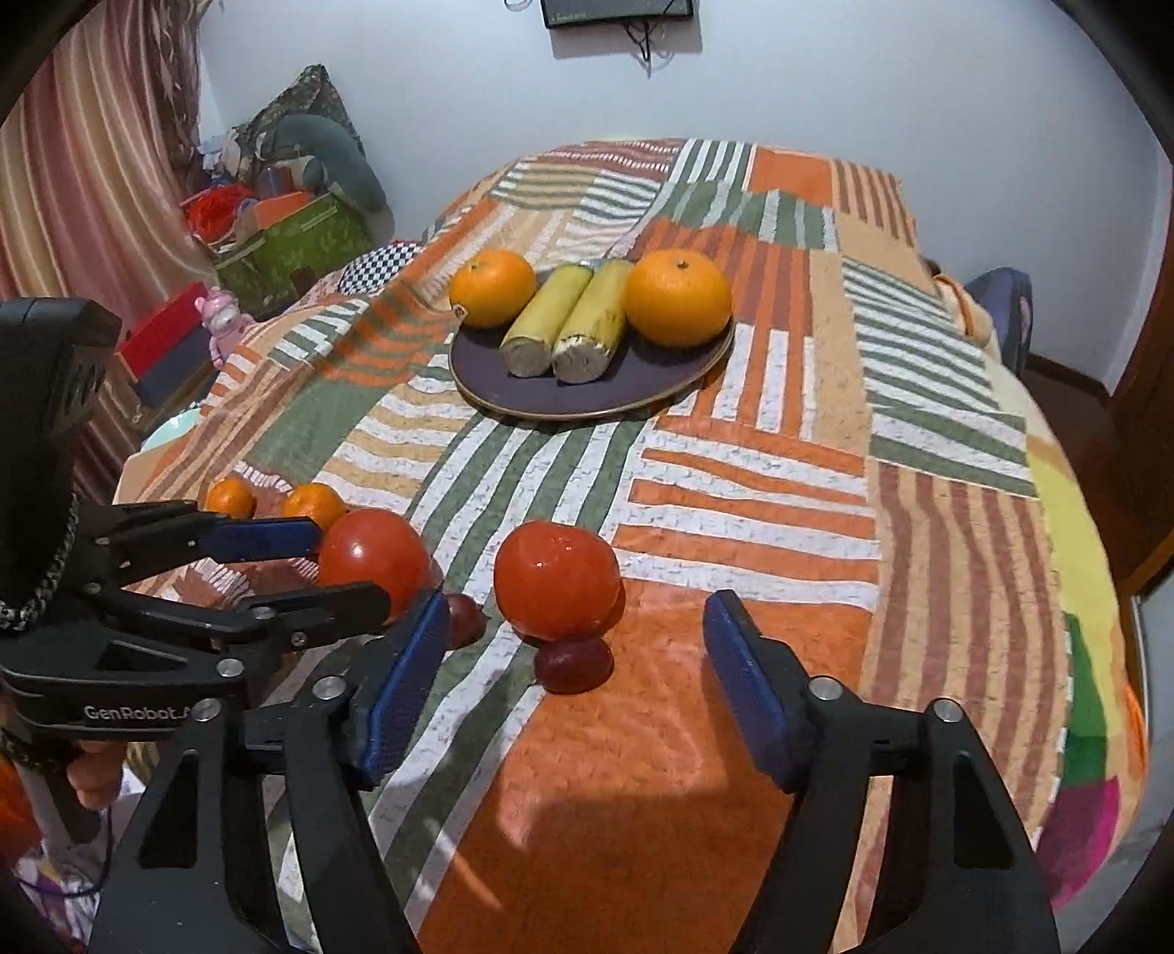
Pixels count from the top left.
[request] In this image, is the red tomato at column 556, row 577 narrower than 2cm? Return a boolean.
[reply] False
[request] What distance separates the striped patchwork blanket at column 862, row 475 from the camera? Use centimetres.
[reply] 19.9cm.
